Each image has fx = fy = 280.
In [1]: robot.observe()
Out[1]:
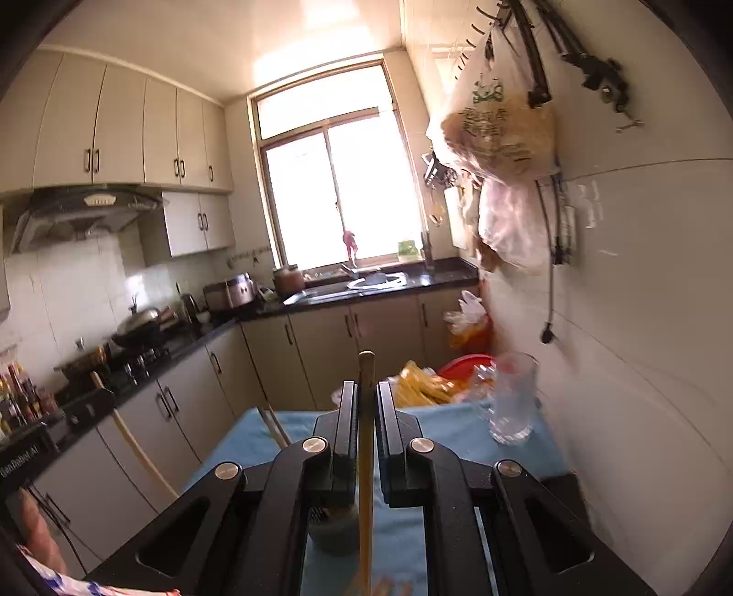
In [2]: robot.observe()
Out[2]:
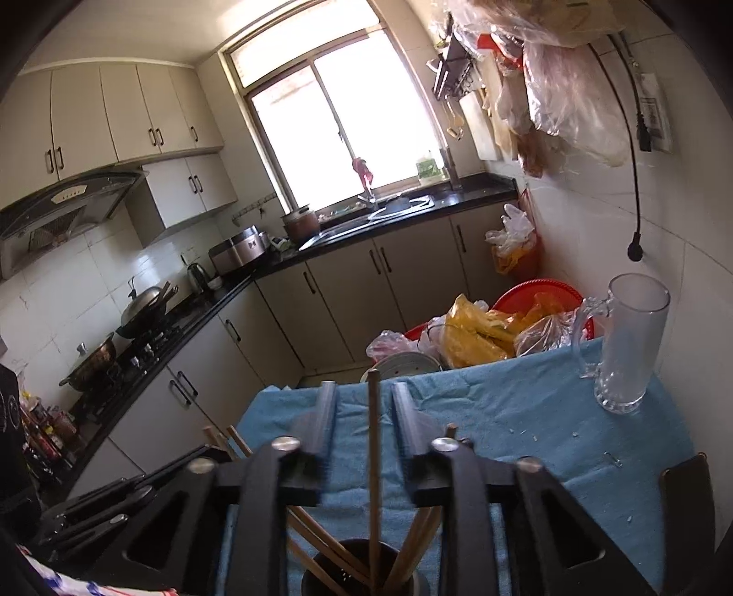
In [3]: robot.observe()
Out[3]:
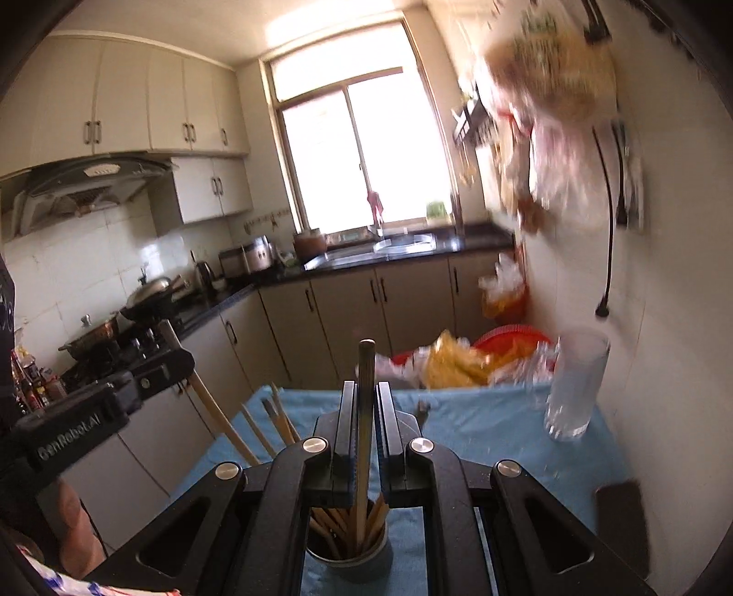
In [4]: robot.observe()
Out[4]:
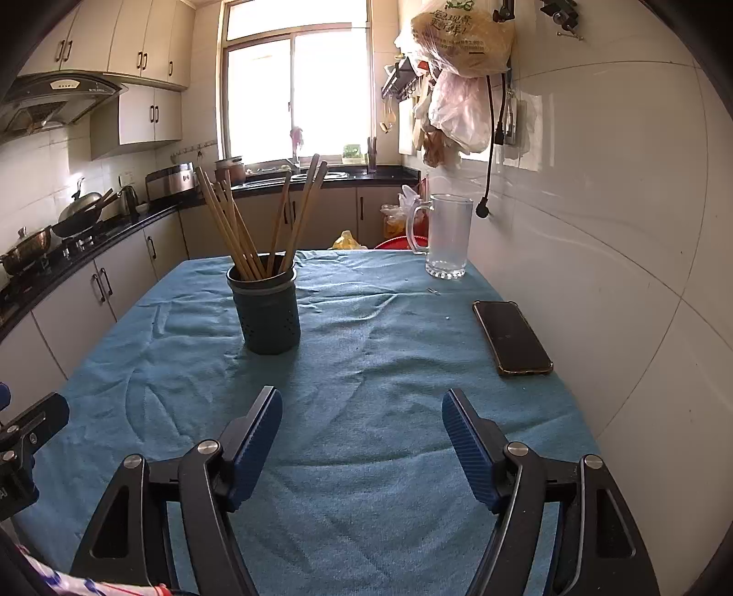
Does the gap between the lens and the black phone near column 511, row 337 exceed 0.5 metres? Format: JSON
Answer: {"value": false}
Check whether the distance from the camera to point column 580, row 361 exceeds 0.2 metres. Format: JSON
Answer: {"value": true}
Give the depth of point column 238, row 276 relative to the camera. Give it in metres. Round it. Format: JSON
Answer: {"value_m": 0.3}
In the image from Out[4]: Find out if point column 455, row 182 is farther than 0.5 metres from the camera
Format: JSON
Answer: {"value": true}
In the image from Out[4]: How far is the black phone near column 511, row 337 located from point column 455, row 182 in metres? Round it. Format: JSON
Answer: {"value_m": 0.8}
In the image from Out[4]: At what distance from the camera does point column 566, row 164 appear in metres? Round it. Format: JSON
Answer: {"value_m": 0.3}
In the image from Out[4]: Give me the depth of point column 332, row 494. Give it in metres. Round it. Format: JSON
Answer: {"value_m": 0.2}
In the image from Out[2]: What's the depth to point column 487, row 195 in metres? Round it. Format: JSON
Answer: {"value_m": 1.1}
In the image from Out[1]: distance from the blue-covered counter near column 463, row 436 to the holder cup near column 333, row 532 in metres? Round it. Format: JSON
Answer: {"value_m": 0.3}
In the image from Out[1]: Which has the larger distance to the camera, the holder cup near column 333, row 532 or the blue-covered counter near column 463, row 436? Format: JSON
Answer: {"value": "blue-covered counter"}
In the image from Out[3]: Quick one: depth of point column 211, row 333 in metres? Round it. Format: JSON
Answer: {"value_m": 1.2}
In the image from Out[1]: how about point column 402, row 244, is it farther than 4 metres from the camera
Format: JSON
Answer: {"value": false}
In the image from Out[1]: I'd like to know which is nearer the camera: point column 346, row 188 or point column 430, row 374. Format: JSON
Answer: {"value": "point column 430, row 374"}
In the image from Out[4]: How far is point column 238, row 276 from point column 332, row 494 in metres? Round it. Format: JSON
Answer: {"value_m": 0.3}
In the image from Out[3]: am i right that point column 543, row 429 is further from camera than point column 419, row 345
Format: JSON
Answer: {"value": false}
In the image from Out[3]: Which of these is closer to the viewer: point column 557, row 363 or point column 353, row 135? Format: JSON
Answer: {"value": "point column 557, row 363"}
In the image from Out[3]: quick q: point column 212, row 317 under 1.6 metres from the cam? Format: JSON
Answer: {"value": true}
